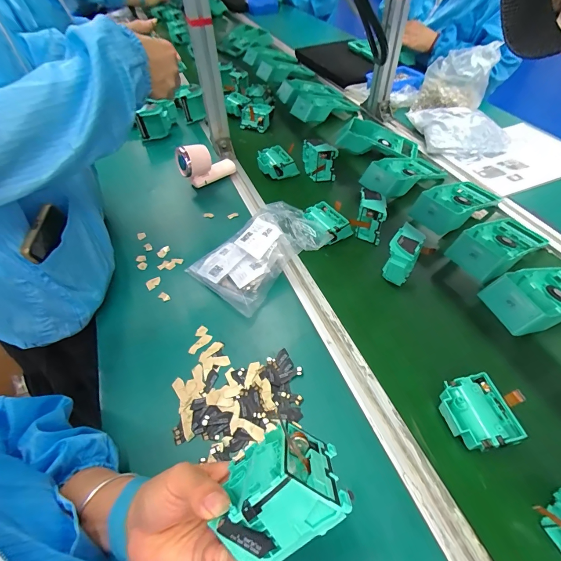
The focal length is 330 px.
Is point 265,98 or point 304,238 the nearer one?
point 304,238

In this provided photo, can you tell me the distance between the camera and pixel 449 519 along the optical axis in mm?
332

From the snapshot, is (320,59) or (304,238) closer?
(304,238)

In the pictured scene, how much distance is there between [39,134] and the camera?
305 mm

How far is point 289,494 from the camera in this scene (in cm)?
18.1

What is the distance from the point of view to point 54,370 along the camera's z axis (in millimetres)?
547

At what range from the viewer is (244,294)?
1.662ft

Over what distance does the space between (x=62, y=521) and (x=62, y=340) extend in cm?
33.1

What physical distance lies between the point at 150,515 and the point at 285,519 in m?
0.116

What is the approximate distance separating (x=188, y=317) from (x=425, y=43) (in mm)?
1146

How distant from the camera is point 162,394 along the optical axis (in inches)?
16.65

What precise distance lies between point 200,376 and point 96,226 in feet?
0.938

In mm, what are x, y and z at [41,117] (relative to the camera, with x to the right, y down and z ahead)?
(-223, -151, 302)

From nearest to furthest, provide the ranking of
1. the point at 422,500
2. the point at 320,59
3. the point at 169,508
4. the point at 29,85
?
the point at 169,508, the point at 29,85, the point at 422,500, the point at 320,59

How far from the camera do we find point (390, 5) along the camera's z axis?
0.722 metres

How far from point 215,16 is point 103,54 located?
1.756 meters

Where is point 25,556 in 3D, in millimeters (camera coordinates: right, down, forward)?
(-152, 165, 196)

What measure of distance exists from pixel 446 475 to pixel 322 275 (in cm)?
31.5

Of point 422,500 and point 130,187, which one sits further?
point 130,187

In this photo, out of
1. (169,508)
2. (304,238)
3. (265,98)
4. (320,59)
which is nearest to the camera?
(169,508)

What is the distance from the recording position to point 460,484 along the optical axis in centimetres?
36.2

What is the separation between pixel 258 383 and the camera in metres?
0.421

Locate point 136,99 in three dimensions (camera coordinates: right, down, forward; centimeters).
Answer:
(-16.9, -21.2, 38.1)
